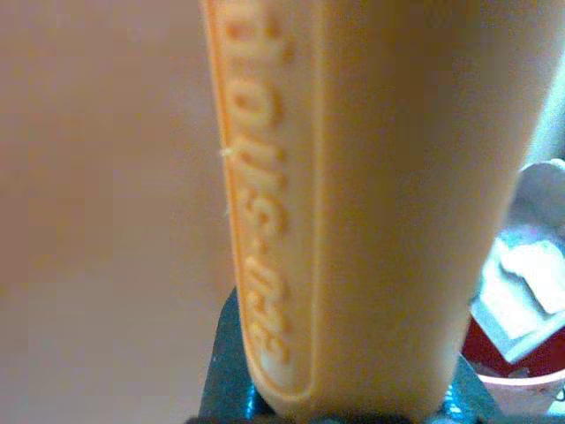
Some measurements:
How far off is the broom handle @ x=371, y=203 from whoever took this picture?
2 in.
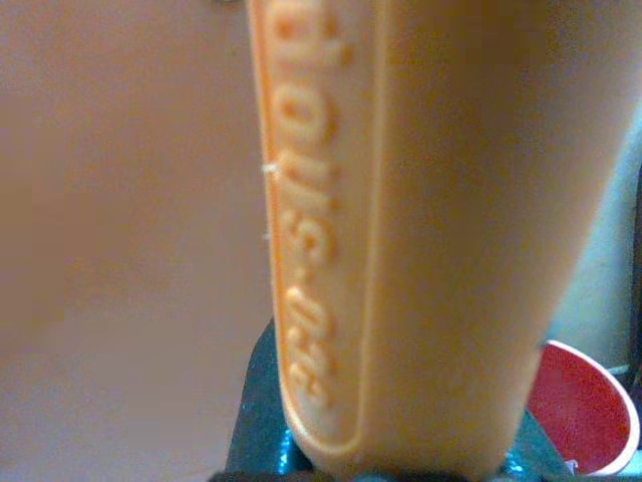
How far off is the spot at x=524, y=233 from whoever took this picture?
2 in.
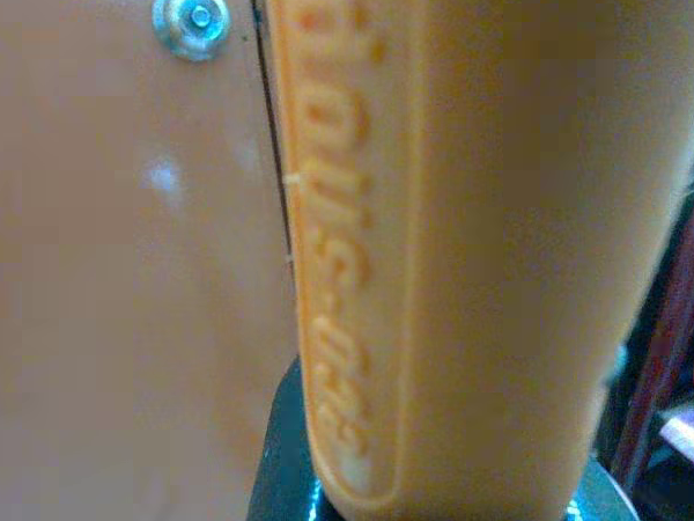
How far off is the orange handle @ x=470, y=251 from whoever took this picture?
2 in.
